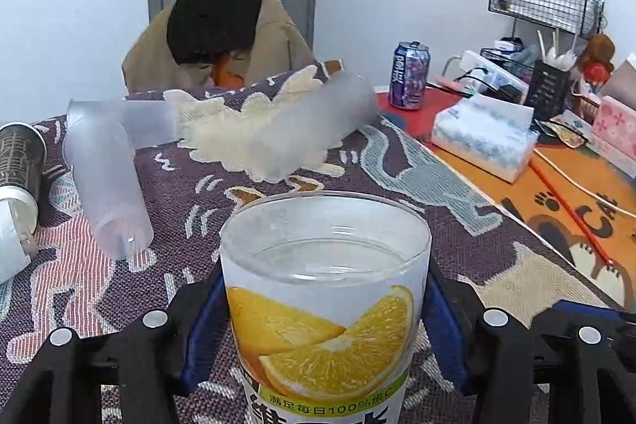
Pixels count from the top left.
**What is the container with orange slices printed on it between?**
It is between the two black and blue jaws of the gripper.

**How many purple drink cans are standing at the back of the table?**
There is one purple can.

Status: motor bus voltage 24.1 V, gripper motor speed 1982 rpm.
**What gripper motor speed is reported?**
The gripper motor speed is reported as 1982 rpm.

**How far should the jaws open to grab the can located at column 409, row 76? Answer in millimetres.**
The width across the can located at column 409, row 76 works out to 64 millimeters.

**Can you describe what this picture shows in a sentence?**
A gripper is at a clear-topped cup with orange slices printed on it, above a table with a cat-patterned cloth, frosted cups, a purple can and various items on an orange mat.

